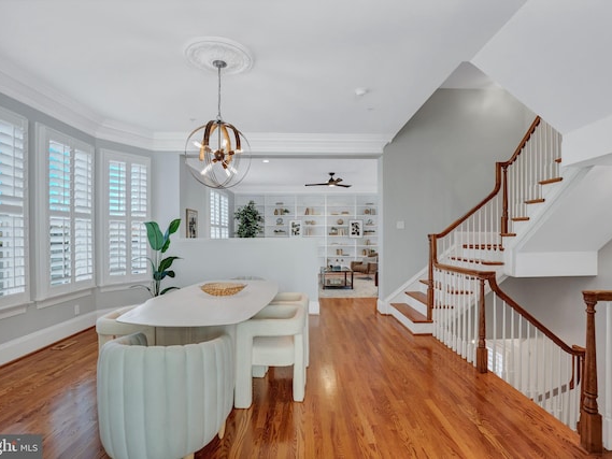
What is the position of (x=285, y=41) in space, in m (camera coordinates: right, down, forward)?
(-0.16, -1.49, 2.67)

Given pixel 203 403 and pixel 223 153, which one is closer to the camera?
pixel 203 403

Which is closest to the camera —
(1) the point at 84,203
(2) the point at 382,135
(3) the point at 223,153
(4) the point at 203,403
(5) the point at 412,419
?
(4) the point at 203,403

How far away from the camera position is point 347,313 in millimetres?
5282

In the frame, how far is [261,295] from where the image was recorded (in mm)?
2720

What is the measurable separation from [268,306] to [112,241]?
119 inches

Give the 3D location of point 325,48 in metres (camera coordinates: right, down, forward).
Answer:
(0.16, -1.49, 2.77)

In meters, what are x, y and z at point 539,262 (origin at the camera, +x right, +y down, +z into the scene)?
(2.82, 0.40, 4.00)

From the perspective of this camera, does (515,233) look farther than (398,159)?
No

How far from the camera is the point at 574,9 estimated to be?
205 cm

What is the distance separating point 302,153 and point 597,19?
3729 millimetres

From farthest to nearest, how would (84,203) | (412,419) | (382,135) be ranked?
(382,135), (84,203), (412,419)

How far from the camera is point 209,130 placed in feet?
8.80

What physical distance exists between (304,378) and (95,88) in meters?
3.58

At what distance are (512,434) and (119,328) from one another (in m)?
2.58

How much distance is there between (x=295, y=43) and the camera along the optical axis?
8.86ft

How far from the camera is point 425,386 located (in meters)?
2.67

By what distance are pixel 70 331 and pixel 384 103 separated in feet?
15.0

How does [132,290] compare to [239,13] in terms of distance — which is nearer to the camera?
[239,13]

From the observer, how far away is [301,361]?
2.37 metres

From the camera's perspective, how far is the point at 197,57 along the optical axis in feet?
9.45

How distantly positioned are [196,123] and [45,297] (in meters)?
2.72

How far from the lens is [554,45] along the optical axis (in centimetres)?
232
